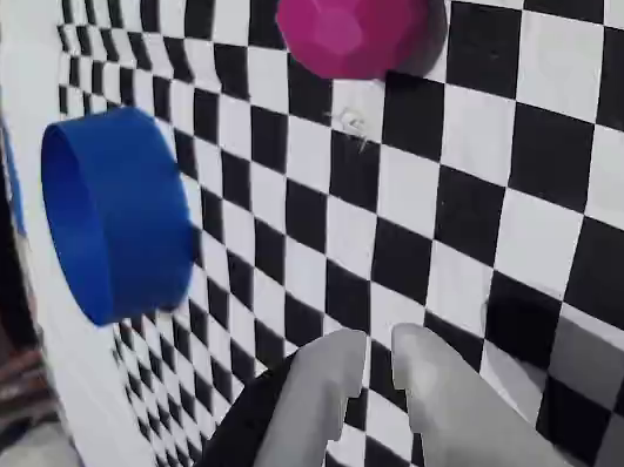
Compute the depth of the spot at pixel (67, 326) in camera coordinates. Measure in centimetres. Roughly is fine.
52 centimetres.
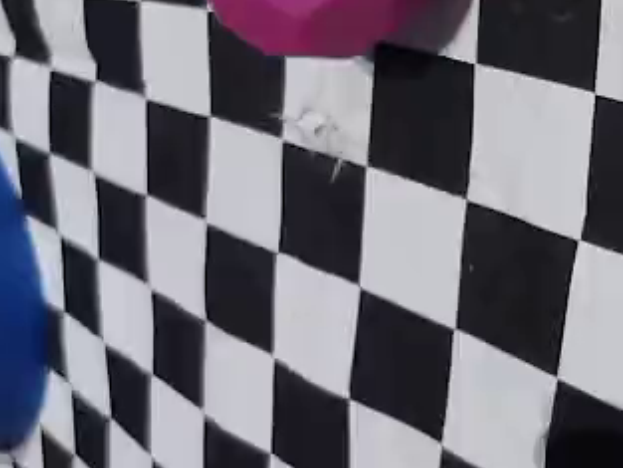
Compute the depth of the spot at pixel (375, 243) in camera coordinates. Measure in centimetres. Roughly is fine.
17 centimetres.
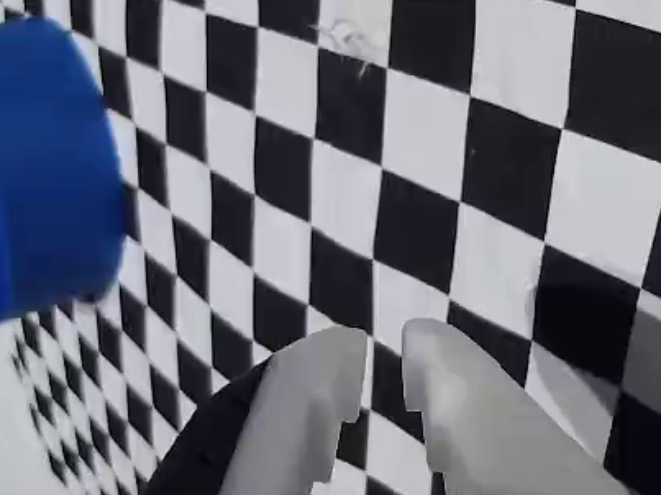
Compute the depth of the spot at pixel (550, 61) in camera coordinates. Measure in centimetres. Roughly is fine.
14 centimetres.
